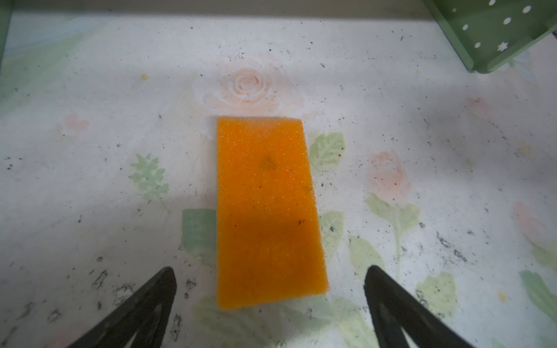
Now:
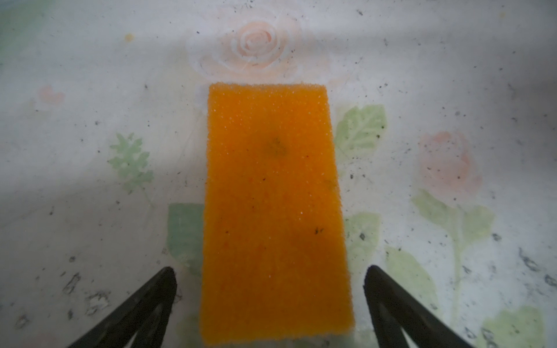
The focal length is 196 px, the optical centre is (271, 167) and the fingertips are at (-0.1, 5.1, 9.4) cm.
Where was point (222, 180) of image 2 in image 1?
[230, 187]
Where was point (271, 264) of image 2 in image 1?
[268, 247]
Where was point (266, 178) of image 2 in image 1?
[262, 185]
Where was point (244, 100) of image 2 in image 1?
[244, 129]
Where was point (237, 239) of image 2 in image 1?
[243, 230]
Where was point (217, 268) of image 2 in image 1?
[228, 252]
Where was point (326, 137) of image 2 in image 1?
[303, 155]
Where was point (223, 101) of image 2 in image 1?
[228, 130]
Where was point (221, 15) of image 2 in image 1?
[219, 63]
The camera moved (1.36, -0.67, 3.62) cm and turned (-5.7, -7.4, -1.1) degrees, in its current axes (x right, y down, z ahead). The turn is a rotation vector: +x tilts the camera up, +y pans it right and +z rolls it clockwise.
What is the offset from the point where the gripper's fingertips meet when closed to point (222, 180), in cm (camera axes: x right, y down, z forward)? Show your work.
Same point in image 1: (230, 187)
Lens distortion: small
Corrected for the turn = (230, 187) rotated by (5.7, 7.4, 1.1) degrees = (256, 167)
Parallax in x = 256 - 222 = 34 px
Pixels from centre = 256 - 271 = -15 px
Depth = (focal length * move right - pixels from centre * move ahead) / parallax = (196 * 1.36 - (-15) * 3.62) / 34 = (266.56 - (-54.3)) / 34 = 320.86 / 34 = 9.4 cm
Right of the camera = (x - centre x) * depth / focal length = (222 - 271) * 9.4 / 196 = -2.4 cm
Down from the camera = (y - centre y) * depth / focal length = (180 - 167) * 9.4 / 196 = 0.6 cm
From the fingertips = (right, down, depth) - fingertips = (-2.4, 0.6, 9.4) - (-0.1, 5.1, 9.4) = (-2.3, -4.5, 0.0) cm
Between the fingers? no
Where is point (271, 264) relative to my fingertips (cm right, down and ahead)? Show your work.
Same point in image 1: (268, 247)
Lens distortion: small
Corrected for the turn = (268, 247) rotated by (5.7, 7.4, 1.1) degrees = (292, 226)
Parallax in y = 226 - 264 = -38 px
Pixels from centre = 226 - 167 = 59 px
Depth = (focal length * move down - pixels from centre * move ahead) / parallax = (196 * (-0.67) - 59 * 3.62) / (-38) = (-131.32 - 213.58) / (-38) = -344.9 / (-38) = 9.1 cm
Right of the camera ≈ 0.0 cm
Down from the camera ≈ 4.2 cm
From the fingertips = (right, down, depth) - fingertips = (0.0, 4.2, 9.1) - (-0.1, 5.1, 9.4) = (0.1, -0.9, -0.3) cm
Between the fingers? yes
